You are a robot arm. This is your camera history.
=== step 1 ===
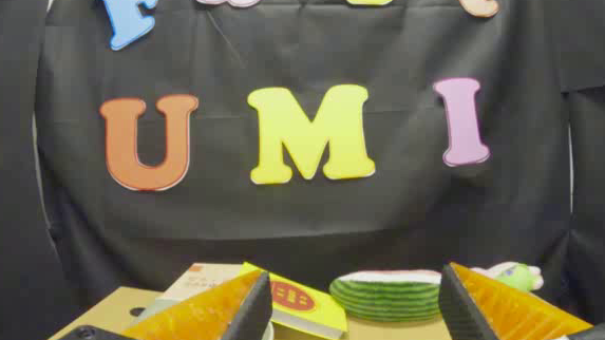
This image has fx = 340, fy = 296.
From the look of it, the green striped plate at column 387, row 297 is 657 mm from the camera.
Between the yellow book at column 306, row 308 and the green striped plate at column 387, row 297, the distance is 177 mm.
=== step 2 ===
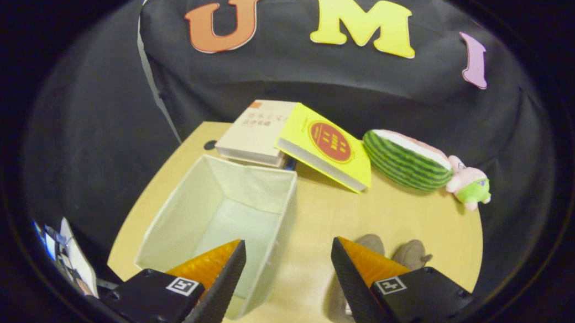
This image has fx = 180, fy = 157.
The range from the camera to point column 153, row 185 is 465 mm.
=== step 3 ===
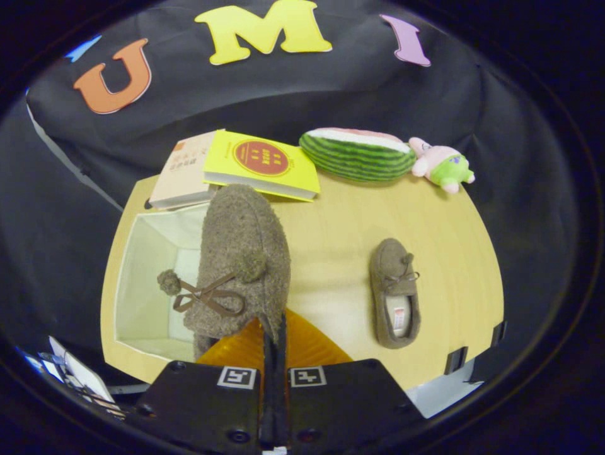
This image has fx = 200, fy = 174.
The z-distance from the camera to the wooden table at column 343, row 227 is 440 mm.
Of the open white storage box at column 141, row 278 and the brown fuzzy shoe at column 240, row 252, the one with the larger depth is the open white storage box.
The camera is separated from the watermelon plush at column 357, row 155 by 414 mm.
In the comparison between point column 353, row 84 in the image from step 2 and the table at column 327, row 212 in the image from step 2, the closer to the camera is the table at column 327, row 212 in the image from step 2.
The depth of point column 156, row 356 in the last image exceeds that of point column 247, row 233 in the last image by 31 mm.
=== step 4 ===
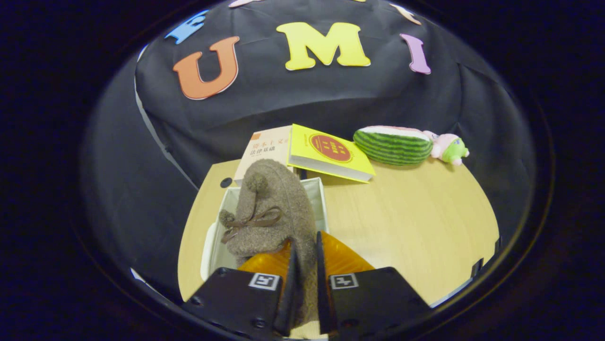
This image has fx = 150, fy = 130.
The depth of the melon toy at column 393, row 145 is 404 mm.
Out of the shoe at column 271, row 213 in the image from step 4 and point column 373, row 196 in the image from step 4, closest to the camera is the shoe at column 271, row 213 in the image from step 4.
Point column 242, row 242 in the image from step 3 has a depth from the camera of 138 mm.
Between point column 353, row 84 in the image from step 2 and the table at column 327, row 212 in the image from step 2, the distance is 478 mm.
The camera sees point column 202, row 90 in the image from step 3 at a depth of 412 mm.
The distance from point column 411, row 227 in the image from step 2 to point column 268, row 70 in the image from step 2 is 713 mm.
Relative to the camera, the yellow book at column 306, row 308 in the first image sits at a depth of 690 mm.
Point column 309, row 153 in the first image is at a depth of 951 mm.
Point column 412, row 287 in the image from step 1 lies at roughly 647 mm from the camera.
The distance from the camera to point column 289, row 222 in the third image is 454 mm.
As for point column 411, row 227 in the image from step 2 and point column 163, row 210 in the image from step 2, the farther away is point column 411, row 227 in the image from step 2.
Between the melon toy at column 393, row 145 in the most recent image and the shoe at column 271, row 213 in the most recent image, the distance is 425 mm.
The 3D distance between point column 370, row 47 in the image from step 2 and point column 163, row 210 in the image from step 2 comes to 723 mm.
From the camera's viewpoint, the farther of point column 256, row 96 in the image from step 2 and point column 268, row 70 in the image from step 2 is point column 256, row 96 in the image from step 2.
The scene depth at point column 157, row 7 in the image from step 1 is 955 mm.
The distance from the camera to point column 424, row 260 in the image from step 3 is 382 mm.
